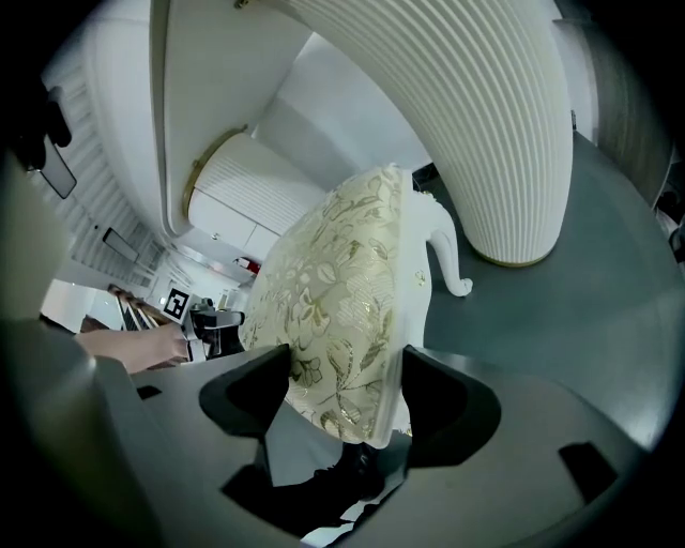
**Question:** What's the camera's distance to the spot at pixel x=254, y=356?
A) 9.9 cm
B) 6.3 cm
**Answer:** B

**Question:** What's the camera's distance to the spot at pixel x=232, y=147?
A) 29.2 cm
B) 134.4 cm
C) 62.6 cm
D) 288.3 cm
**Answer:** A

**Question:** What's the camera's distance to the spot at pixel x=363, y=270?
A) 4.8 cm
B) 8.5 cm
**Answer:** B

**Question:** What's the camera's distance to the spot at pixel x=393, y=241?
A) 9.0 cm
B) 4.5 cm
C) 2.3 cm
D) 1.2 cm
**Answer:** A

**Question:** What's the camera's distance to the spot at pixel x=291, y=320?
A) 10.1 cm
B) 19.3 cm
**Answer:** A

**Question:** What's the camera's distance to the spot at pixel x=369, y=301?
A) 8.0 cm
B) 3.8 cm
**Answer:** A

